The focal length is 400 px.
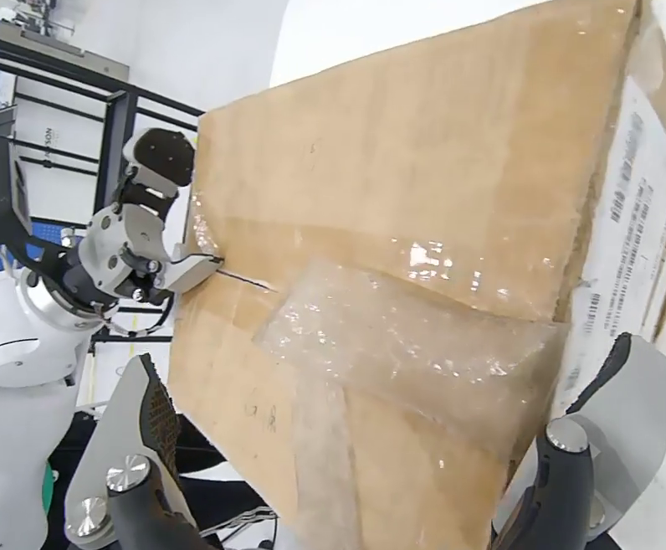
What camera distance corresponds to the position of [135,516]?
0.069 metres

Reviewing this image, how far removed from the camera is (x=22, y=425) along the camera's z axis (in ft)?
1.373

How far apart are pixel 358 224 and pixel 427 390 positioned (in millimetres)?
86

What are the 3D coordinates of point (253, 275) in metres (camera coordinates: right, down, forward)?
(-0.056, 0.002, 0.273)

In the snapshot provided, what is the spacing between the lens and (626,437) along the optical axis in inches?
2.78

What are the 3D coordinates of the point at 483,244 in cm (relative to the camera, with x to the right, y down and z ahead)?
(5.0, -1.0, 13.8)

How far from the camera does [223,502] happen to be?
3.375 feet

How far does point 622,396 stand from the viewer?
2.94 inches

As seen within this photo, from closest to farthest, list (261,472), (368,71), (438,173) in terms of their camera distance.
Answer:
(438,173)
(368,71)
(261,472)

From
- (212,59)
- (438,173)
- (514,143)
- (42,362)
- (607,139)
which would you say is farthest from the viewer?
(212,59)

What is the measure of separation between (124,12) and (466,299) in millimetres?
5153

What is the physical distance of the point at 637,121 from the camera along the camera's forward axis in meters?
0.117

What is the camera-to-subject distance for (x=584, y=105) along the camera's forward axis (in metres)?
0.115

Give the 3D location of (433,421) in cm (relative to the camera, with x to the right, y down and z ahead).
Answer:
(3.6, 5.7, 14.6)

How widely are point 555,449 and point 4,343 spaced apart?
1.494 ft

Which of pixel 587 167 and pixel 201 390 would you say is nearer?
pixel 587 167

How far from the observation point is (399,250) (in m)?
0.171

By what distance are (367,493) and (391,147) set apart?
153 millimetres

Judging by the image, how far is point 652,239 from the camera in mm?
149

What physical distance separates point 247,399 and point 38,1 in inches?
216.77

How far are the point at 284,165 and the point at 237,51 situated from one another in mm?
2512

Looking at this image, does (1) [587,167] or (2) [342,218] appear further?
(2) [342,218]
